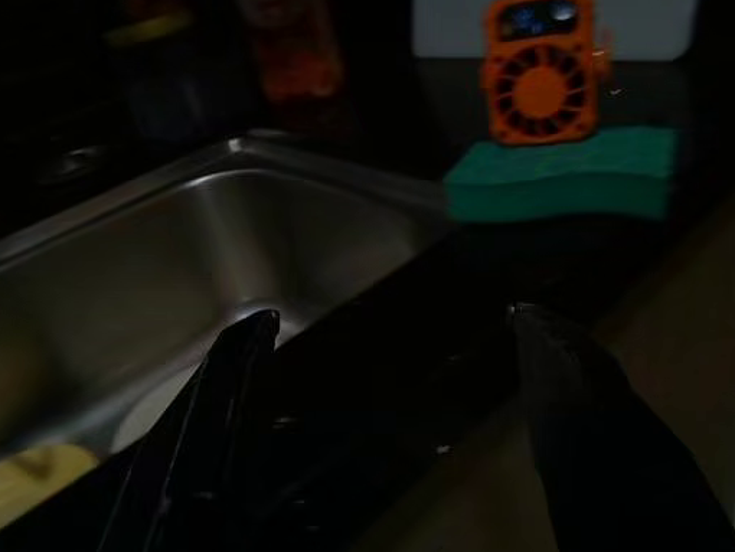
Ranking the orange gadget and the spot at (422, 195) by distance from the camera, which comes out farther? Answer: the spot at (422, 195)
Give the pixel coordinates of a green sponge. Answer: (559, 176)
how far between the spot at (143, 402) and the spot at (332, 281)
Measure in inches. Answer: roughly 9.2 inches
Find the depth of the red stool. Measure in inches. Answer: not in this picture
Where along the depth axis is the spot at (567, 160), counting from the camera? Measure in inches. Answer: roughly 12.3 inches
